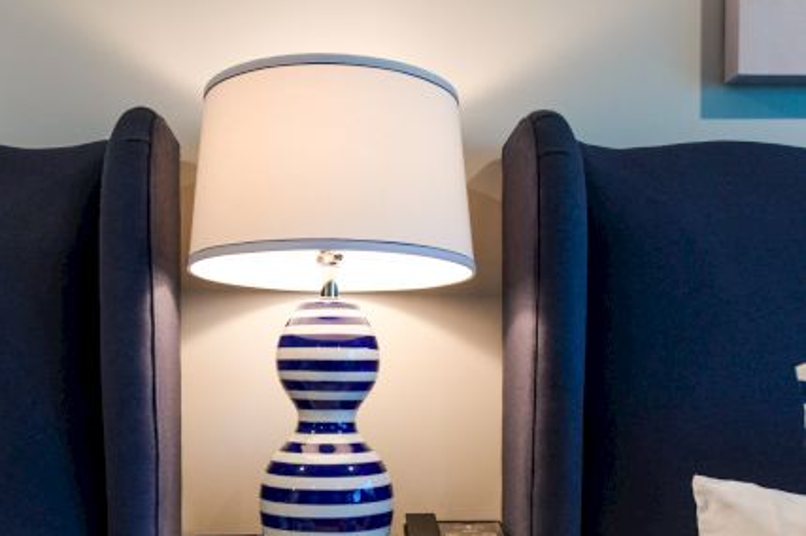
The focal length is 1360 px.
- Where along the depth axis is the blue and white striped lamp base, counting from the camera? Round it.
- 1.8m.
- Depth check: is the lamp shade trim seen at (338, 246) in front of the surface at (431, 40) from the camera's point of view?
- Yes.
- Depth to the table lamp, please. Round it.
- 1.7m.
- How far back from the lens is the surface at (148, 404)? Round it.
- 1.8m.
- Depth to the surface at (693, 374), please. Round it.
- 1.8m.
